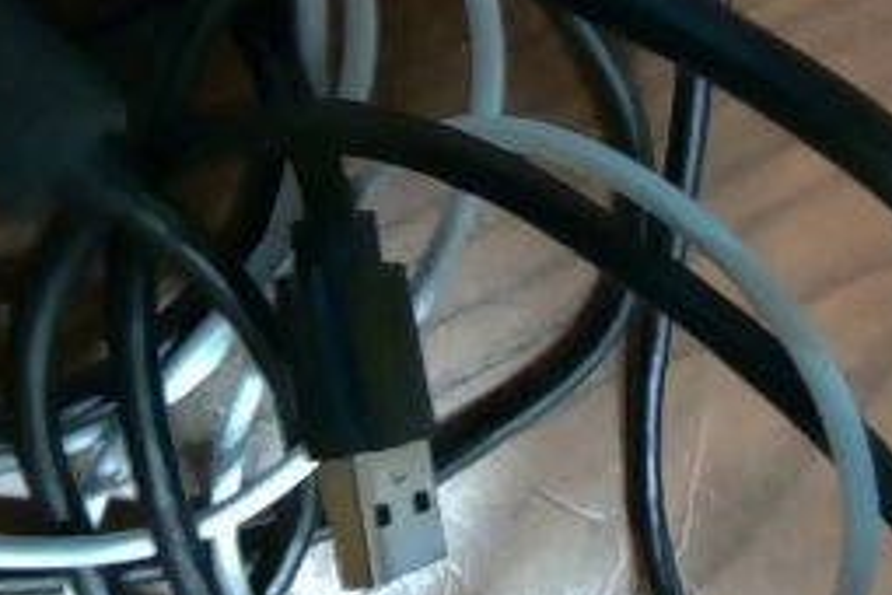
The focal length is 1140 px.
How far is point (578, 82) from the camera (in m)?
0.144
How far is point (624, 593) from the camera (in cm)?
17.2
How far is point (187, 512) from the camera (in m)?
0.111
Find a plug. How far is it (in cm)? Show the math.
Pixel: (344, 292)
Edges: (332, 211), (393, 580)
Apparent size = sqrt((393 - 332)^2 + (580 - 211)^2) = 374 px
Actual size ≈ 3.5 cm
Depth = focal length * actual size / apparent size = 1140 * 3.5 / 374 = 10.7 cm
